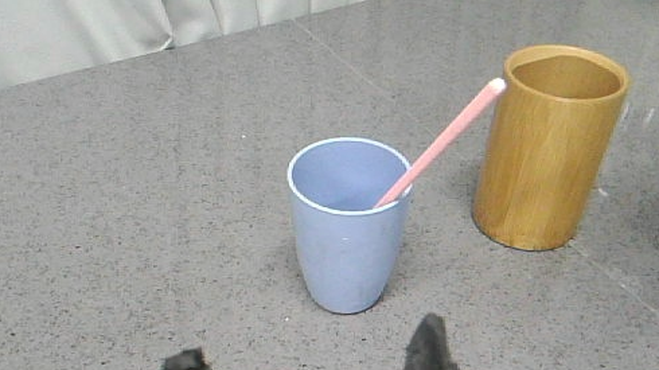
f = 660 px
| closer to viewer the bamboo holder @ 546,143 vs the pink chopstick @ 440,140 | The pink chopstick. |
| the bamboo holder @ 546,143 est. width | 3.0 inches. |
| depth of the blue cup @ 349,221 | 15.1 inches. |
